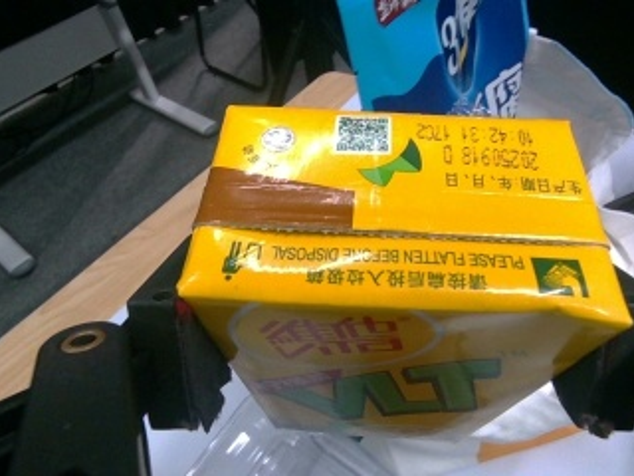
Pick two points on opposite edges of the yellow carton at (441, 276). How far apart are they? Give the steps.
Actual span ≈ 6.7 cm
Edge pixels: (188, 264), (617, 285)
Span in the image = √((617 − 188)² + (285 − 264)²) = 430 px
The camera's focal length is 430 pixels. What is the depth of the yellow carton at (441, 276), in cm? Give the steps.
Depth = focal length × actual span ÷ span in the image = 430 × 6.7 ÷ 430 = 6.7 cm
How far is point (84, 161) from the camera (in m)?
1.569
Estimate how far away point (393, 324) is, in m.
0.069
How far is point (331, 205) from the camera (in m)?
0.074
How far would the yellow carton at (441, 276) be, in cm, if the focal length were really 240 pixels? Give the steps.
Depth = focal length × actual span ÷ span in the image = 240 × 6.7 ÷ 430 = 3.7 cm
